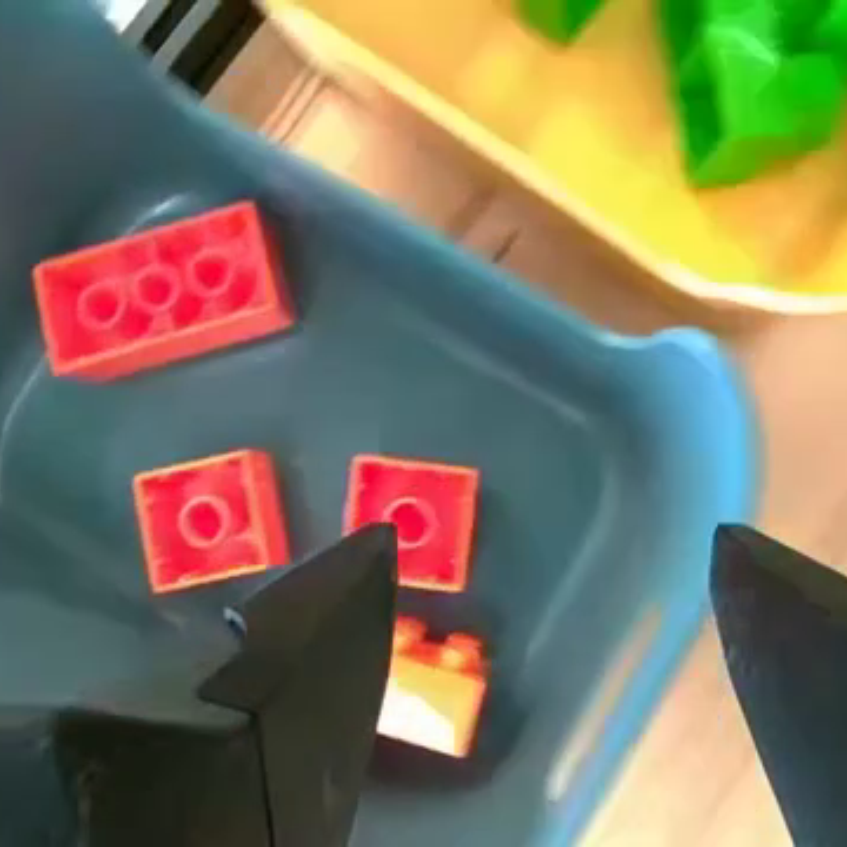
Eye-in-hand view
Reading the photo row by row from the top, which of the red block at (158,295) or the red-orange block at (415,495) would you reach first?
The red block
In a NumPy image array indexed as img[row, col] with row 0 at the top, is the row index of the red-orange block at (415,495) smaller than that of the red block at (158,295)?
No
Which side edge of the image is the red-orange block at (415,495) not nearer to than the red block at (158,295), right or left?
Left
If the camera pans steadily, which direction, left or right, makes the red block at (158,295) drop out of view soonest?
Right
